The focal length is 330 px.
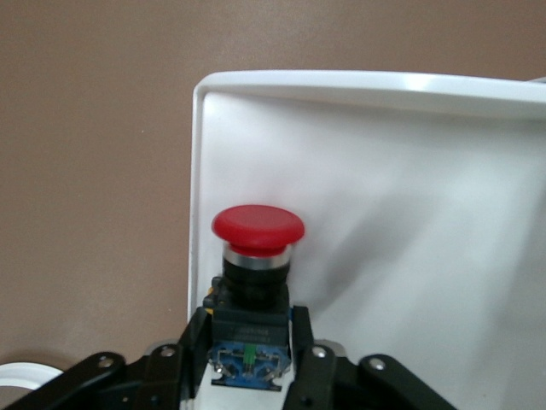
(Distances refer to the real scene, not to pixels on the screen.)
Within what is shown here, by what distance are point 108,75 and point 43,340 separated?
0.923 ft

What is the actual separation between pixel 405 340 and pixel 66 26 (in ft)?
1.11

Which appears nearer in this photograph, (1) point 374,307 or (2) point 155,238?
(1) point 374,307

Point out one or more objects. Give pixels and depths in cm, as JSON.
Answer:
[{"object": "button", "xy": [258, 225], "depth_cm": 13.5}]

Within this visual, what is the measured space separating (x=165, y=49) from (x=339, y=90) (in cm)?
21.8

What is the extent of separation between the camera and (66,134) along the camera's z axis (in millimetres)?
293

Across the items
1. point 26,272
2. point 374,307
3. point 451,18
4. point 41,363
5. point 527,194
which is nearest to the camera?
point 527,194

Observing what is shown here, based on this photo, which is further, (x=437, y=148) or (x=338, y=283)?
(x=338, y=283)

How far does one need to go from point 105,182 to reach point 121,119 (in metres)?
0.06

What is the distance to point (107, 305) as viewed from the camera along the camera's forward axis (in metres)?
0.33

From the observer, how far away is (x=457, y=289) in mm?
155

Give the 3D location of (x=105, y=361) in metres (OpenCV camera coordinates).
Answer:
(-0.057, 0.052, 0.109)

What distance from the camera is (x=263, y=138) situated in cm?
14.4

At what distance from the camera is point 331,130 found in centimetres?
13.9

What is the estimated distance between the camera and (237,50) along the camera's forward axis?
0.27 meters

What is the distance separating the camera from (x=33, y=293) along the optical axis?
13.08 inches

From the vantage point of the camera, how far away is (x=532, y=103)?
0.10 meters

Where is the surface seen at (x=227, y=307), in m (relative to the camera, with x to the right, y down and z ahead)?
(-0.020, 0.043, 0.140)
